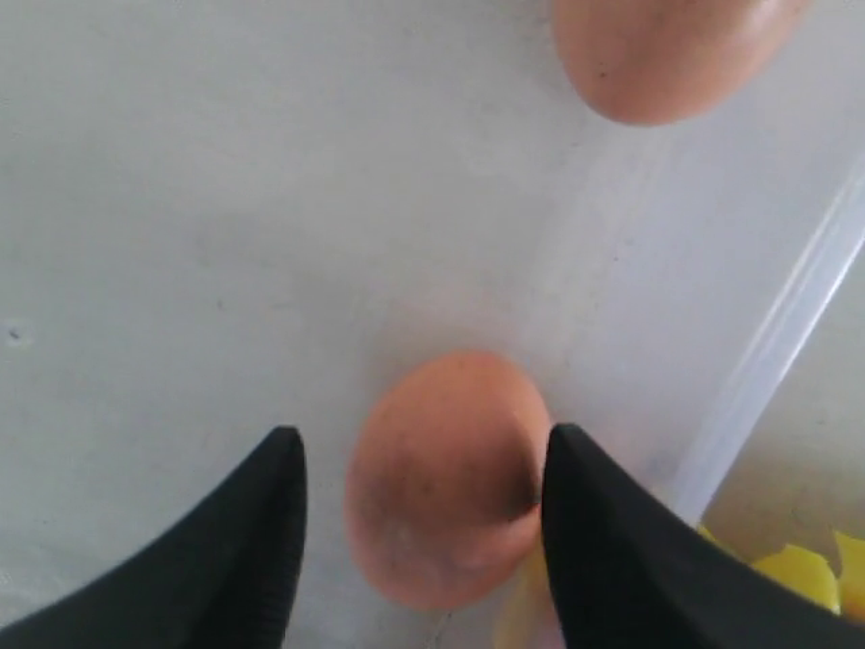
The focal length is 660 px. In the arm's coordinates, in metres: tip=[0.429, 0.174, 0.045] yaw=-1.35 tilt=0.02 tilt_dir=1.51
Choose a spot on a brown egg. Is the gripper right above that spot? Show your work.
Brown egg: pixel (442, 486)
Spot straight below the gripper: (427, 458)
Error right in the picture ≈ 0.002 m
Error up in the picture ≈ -0.005 m
Picture right, in the arm's axes = (cos(yaw), sin(yaw)) = (cos(-1.35), sin(-1.35)) = (0.219, -0.976)
Picture up, in the arm's axes = (-sin(yaw), cos(yaw)) = (0.976, 0.219)
Move = error right * picture right + error up * picture up = 0.002 * (0.219, -0.976) + (-0.005) * (0.976, 0.219) = (-0.004, -0.003) m
Goal = tip + move = (0.429, 0.174) + (-0.004, -0.003) = (0.425, 0.171) m
Length of the move = sqrt((-0.004)^2 + (-0.003)^2) = 0.005 m
Lined up (within 0.02 m)? 0.005 < 0.02, so yes
